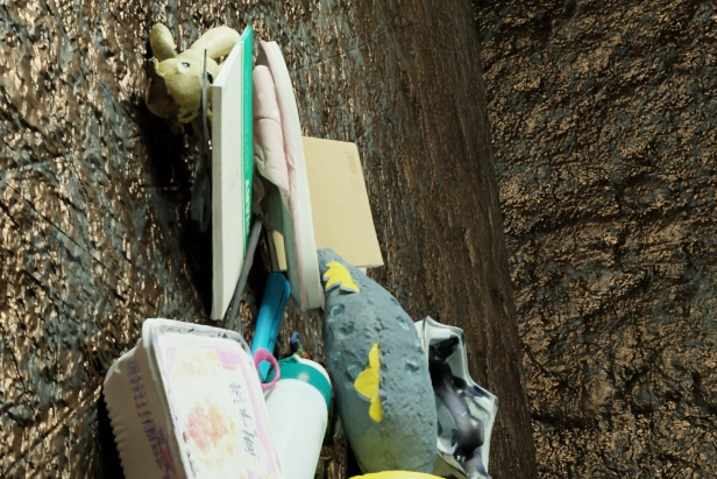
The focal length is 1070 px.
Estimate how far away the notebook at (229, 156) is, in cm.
91.4
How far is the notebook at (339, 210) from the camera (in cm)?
117.6
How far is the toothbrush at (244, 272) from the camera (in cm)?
94.9
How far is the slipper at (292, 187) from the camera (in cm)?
103.5
